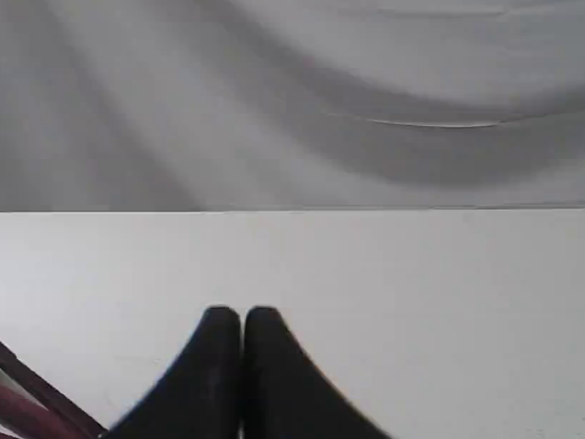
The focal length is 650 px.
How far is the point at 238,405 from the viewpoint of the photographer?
10.4 cm

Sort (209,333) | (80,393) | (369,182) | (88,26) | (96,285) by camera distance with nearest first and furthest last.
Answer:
(209,333) → (80,393) → (96,285) → (88,26) → (369,182)

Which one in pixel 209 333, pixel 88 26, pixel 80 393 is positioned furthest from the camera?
pixel 88 26

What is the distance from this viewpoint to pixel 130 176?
1.476m

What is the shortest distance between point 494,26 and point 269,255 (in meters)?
1.021

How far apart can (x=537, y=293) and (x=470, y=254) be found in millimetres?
76

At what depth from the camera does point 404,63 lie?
1428mm

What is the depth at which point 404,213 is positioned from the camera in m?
0.694

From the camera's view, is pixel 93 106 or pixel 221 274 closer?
pixel 221 274

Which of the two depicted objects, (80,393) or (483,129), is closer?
(80,393)

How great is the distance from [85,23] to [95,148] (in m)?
0.275

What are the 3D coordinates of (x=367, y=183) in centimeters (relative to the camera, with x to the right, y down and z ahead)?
(17.3, -8.3, 153.6)

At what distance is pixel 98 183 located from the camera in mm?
1475

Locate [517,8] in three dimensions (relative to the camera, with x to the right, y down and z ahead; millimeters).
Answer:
(468, -441, 1397)

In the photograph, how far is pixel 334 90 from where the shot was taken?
1.440m

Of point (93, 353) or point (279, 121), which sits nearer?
point (93, 353)

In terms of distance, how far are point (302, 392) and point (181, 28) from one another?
4.454ft

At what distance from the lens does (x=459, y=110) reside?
4.852ft

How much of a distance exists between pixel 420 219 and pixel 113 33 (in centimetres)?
91.8

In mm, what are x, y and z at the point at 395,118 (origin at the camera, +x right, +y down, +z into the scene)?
(230, -225, 1478)

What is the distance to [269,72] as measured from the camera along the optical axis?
1.411 m

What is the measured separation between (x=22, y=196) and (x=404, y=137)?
886 millimetres

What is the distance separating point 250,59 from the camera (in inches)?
54.99
